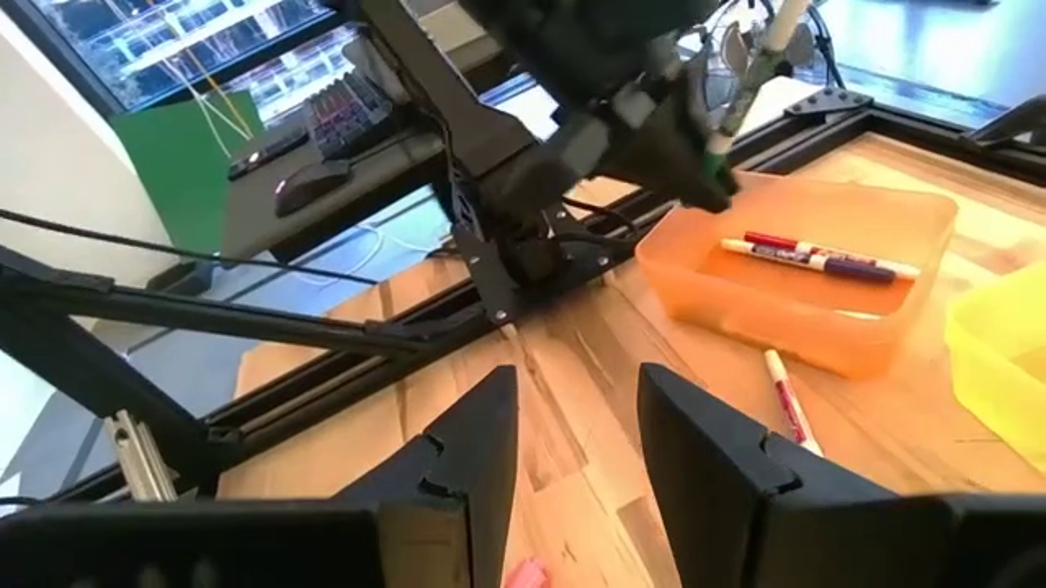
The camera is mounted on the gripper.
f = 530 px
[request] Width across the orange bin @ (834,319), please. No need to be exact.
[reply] 19 centimetres
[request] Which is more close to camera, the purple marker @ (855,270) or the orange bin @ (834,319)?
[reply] The orange bin
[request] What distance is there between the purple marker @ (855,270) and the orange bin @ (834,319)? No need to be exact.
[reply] 11 centimetres
